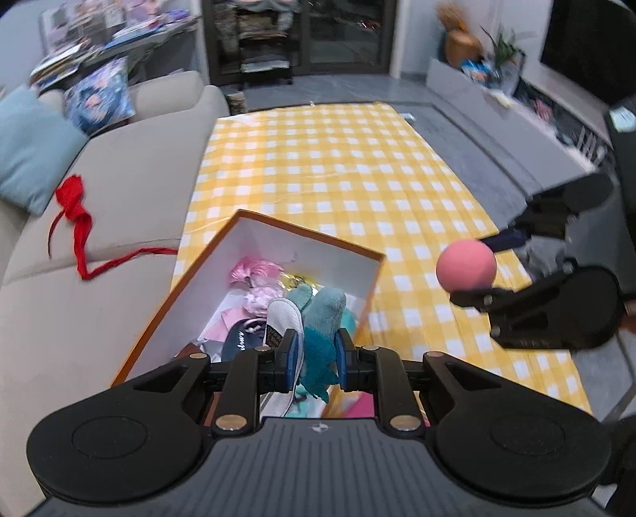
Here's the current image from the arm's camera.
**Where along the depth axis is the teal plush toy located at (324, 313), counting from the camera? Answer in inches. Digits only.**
5.8

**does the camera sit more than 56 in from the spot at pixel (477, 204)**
No

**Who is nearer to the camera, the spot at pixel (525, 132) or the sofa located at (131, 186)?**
sofa located at (131, 186)

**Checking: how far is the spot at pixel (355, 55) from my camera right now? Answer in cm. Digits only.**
229.4

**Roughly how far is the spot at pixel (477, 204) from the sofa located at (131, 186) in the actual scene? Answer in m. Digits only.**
0.839

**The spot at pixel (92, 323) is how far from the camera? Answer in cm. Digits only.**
39.9

